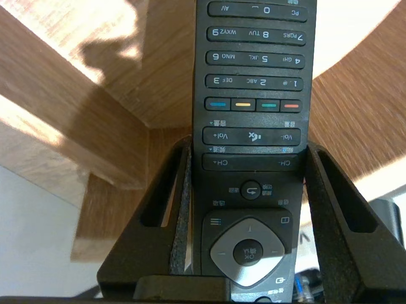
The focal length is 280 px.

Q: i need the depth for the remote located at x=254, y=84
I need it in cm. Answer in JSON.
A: {"result_cm": 10.0}
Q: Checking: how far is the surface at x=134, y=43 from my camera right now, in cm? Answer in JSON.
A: {"result_cm": 19.0}
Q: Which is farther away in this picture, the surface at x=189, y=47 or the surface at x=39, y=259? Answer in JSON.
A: {"result": "surface at x=39, y=259"}
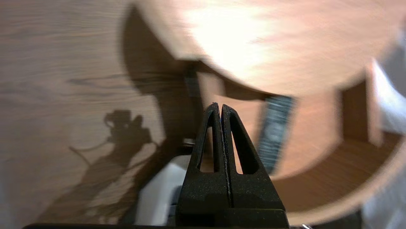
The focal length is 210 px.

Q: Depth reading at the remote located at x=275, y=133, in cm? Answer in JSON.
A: {"result_cm": 35.6}
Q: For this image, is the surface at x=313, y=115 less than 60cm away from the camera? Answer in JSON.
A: {"result": true}
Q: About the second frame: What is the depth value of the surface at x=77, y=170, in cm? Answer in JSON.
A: {"result_cm": 77.8}
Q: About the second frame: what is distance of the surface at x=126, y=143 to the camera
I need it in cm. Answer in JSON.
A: {"result_cm": 79.8}
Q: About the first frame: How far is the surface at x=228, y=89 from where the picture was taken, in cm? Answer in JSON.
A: {"result_cm": 10.0}
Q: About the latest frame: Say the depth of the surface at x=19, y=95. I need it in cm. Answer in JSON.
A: {"result_cm": 71.2}
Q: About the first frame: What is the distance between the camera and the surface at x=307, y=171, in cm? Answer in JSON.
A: {"result_cm": 10.1}
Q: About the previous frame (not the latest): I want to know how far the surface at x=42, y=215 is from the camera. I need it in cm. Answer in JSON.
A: {"result_cm": 93.7}
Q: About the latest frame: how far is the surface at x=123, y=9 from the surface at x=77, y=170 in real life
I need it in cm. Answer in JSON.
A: {"result_cm": 62.0}
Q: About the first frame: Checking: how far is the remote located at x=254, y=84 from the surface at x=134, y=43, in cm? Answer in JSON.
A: {"result_cm": 12.1}
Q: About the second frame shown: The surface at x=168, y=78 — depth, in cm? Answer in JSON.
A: {"result_cm": 80.8}
